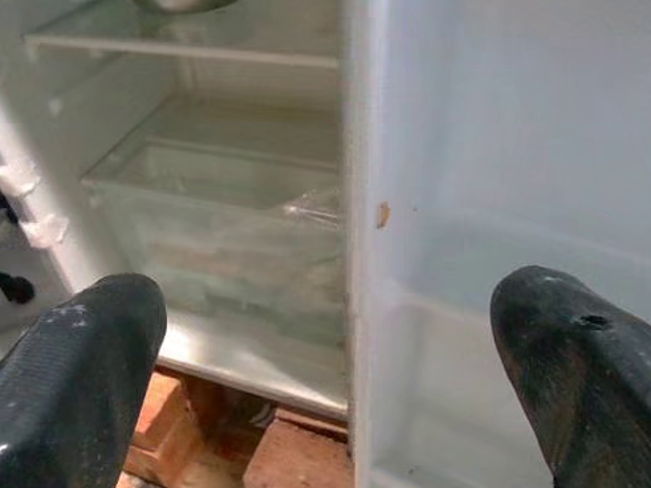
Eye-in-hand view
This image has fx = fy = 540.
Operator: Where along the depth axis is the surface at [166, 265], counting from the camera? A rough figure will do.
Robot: The surface at [166, 265] sits about 72 cm away.
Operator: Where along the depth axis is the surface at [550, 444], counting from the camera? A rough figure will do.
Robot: The surface at [550, 444] sits about 8 cm away.
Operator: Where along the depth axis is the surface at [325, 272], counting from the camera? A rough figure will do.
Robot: The surface at [325, 272] sits about 61 cm away.
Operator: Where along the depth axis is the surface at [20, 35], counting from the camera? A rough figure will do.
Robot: The surface at [20, 35] sits about 53 cm away.
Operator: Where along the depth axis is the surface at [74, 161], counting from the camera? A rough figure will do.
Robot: The surface at [74, 161] sits about 63 cm away.
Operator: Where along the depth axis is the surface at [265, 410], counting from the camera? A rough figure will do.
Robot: The surface at [265, 410] sits about 89 cm away.
